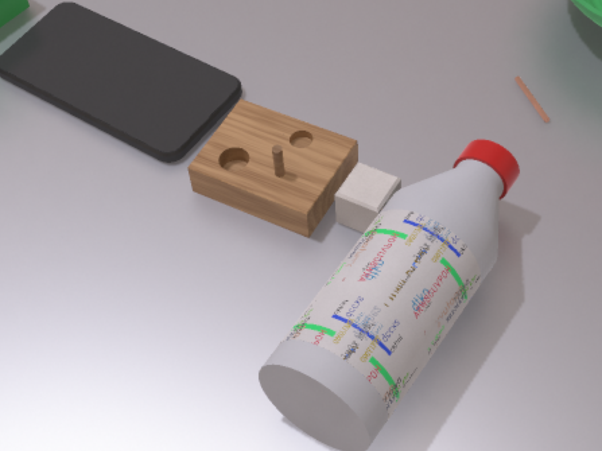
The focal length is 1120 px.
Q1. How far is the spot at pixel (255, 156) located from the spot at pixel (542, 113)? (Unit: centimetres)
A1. about 16 centimetres

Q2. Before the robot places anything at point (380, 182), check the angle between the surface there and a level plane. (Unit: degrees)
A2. about 0 degrees

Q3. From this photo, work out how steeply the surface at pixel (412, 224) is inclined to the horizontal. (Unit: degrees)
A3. about 7 degrees

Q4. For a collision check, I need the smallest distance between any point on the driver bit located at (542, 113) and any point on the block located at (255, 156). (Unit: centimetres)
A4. about 10 centimetres

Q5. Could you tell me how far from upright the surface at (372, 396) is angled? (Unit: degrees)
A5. about 35 degrees

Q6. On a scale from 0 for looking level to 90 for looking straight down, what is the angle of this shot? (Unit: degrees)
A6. about 52 degrees

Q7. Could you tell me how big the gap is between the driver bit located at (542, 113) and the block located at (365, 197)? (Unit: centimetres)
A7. about 10 centimetres

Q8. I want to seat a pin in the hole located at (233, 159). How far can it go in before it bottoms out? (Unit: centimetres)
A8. about 1 centimetre

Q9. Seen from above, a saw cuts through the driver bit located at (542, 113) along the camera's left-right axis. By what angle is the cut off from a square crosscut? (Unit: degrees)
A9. about 16 degrees

